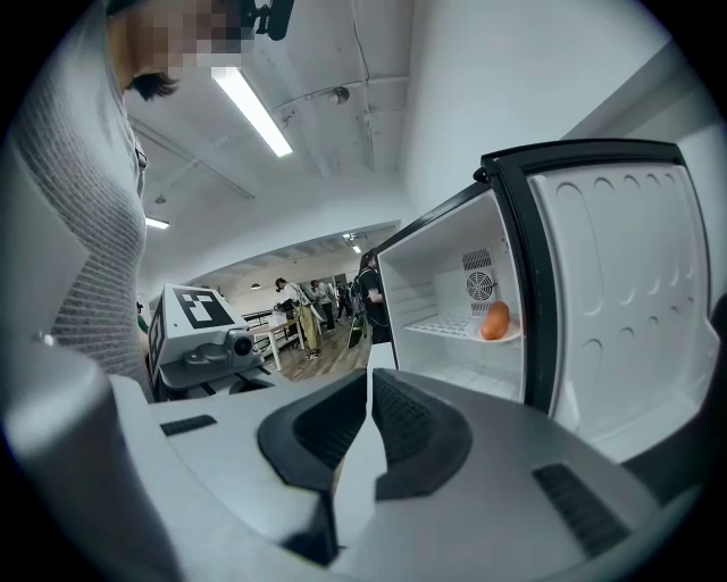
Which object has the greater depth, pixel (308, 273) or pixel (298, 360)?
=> pixel (308, 273)
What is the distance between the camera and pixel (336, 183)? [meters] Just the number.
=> 2.82
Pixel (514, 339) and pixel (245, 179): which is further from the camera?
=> pixel (245, 179)
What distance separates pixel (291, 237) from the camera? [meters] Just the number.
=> 2.85
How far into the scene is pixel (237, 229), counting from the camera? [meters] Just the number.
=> 2.82
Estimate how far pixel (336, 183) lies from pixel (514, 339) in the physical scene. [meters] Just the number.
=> 3.35
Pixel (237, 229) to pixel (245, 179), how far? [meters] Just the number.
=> 1.01
